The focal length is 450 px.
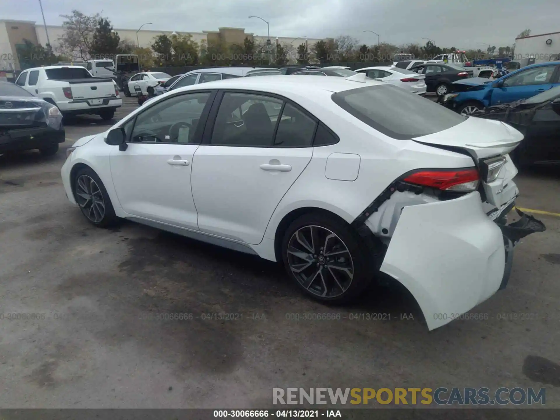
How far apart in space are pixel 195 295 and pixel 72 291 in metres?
1.08

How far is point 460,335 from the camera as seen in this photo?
3.13 m

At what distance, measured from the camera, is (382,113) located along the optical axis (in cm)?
331

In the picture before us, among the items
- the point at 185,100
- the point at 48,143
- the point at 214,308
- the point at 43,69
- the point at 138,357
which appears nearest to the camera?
the point at 138,357

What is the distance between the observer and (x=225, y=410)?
254 centimetres

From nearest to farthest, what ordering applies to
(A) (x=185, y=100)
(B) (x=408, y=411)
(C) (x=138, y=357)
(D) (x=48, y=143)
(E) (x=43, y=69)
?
(B) (x=408, y=411) < (C) (x=138, y=357) < (A) (x=185, y=100) < (D) (x=48, y=143) < (E) (x=43, y=69)

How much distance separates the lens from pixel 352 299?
11.0 feet

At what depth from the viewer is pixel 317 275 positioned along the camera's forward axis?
11.3 feet

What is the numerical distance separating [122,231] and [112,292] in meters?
1.48

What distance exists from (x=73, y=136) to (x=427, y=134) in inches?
419

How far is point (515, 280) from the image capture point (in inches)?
149

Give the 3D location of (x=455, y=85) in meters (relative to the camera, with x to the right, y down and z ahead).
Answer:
(4.63, -3.30, 11.80)

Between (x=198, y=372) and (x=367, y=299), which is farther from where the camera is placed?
(x=367, y=299)

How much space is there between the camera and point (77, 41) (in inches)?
1937

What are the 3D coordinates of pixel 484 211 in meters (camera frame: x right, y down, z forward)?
(1.36, 0.01, 2.96)

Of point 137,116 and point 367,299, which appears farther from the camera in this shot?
point 137,116

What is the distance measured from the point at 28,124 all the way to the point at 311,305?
7138 mm

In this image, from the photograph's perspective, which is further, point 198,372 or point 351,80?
point 351,80

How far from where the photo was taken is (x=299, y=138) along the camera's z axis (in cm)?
336

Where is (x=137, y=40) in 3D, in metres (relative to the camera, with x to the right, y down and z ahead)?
(-21.01, -25.01, 65.81)

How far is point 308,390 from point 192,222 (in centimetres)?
194

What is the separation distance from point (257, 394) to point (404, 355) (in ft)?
3.32

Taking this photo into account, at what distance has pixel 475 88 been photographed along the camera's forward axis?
11.0 m
